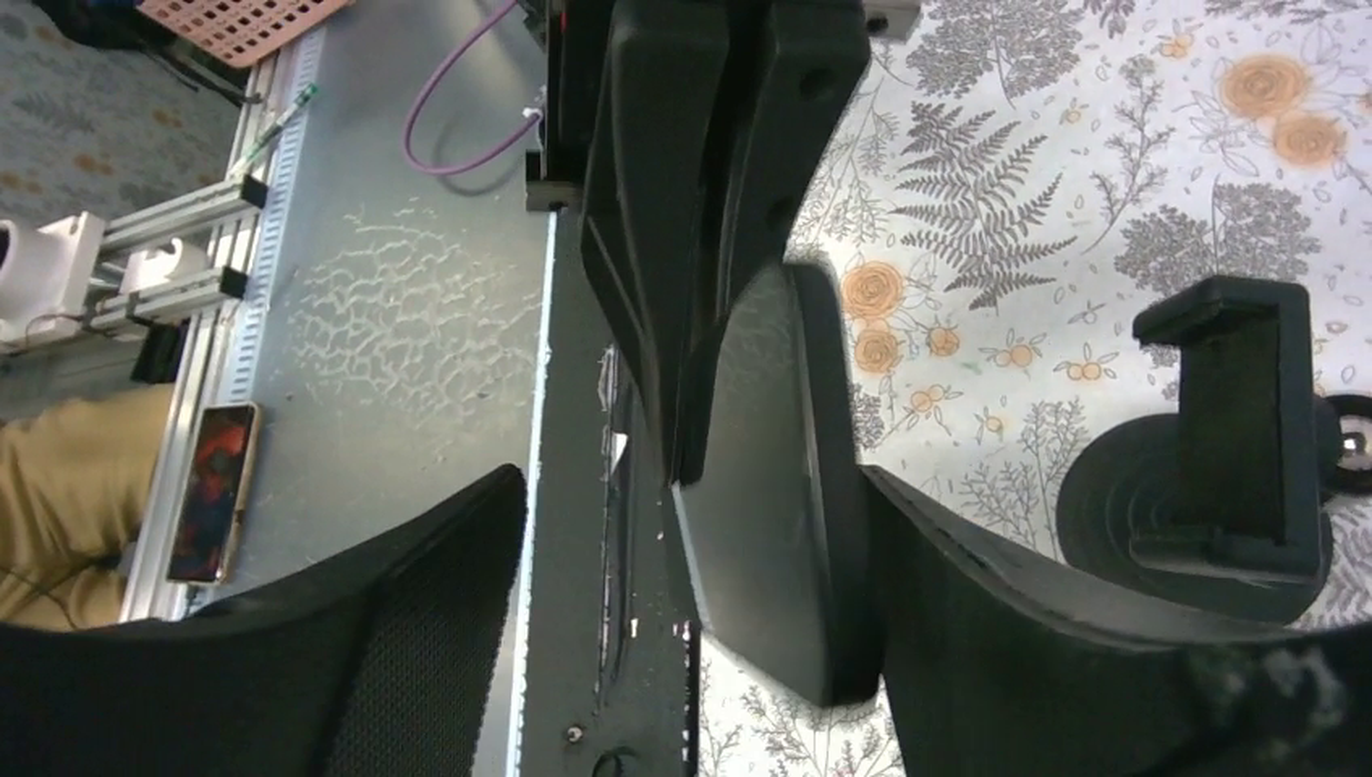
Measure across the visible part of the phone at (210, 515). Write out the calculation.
Physical size ≈ 16.1 cm
Edge pixels: (196, 582), (235, 405)
Size in the image = √((235 - 196)² + (582 - 405)²) = 181 px
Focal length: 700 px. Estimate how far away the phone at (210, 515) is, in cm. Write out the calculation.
Depth = focal length × physical size / size in the image = 700 × 16.1 / 181 = 62.3 cm
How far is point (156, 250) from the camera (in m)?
0.802
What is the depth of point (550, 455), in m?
0.508
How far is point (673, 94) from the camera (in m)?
0.141
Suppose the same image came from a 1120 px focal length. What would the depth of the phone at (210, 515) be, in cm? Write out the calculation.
Depth = focal length × physical size / size in the image = 1120 × 16.1 / 181 = 99.6 cm
